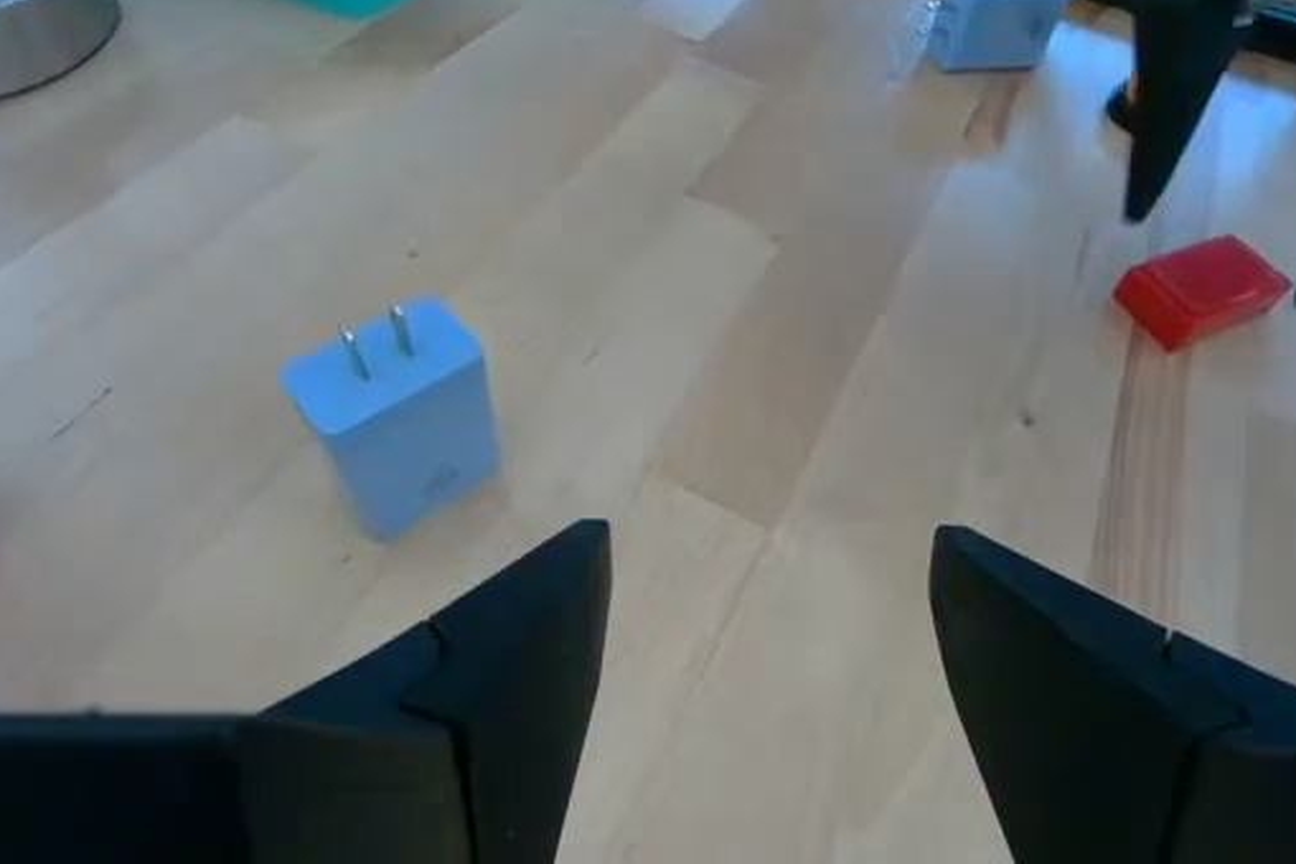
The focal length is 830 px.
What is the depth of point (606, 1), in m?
0.438
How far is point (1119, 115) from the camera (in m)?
0.419
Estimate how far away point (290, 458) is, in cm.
25.3
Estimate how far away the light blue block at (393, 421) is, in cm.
20.6
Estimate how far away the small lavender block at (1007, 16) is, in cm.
42.2
